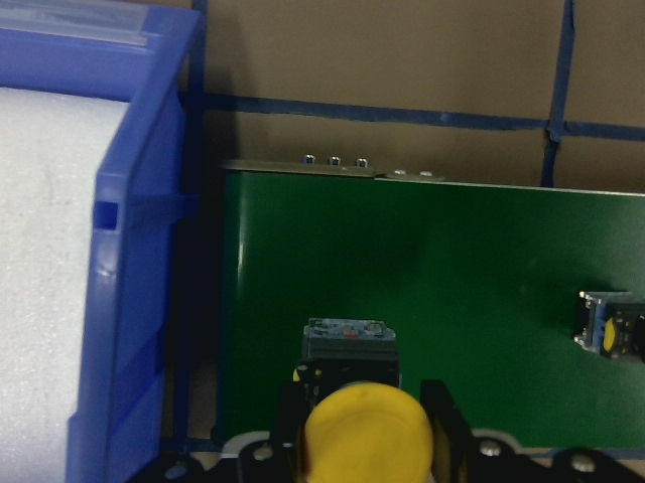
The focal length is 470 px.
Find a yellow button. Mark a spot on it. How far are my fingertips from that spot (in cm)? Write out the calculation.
Where the fingertips would meet: pixel (361, 410), depth ≈ 16.0 cm
Yellow button: pixel (368, 433), depth ≈ 13.4 cm
Forward = object depth - fingertip depth = 13.4 - 16.0 = -2.6 cm
Right of the fingertips ≈ 0.0 cm
Down from the fingertips ≈ -0.3 cm
Distance = sqrt(forward^2 + right^2 + down^2) = sqrt((-2.6)^2 + 0.0^2 + (-0.3)^2) = 2.6 cm
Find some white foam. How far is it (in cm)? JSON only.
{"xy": [56, 136], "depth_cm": 27.2}
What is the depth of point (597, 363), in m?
0.268
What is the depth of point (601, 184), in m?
0.328
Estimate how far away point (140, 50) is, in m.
0.236
